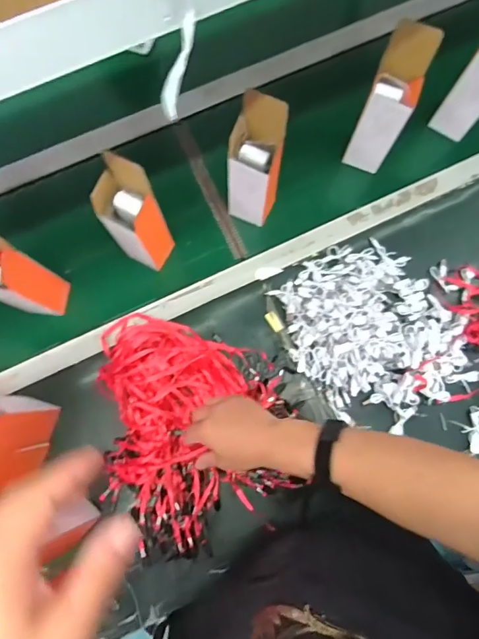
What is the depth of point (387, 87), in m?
0.629
